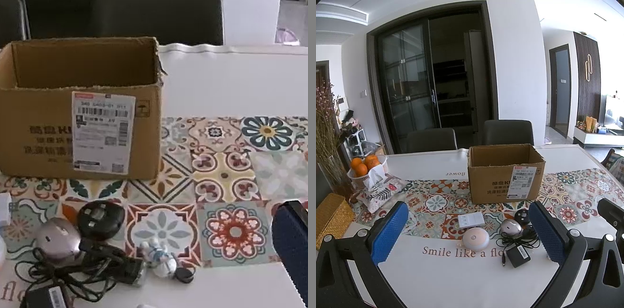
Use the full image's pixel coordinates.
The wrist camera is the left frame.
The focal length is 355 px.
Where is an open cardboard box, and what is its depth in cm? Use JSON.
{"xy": [73, 118], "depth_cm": 42.4}
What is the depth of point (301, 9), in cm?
334.3
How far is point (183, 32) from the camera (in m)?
0.99
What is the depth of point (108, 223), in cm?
40.1
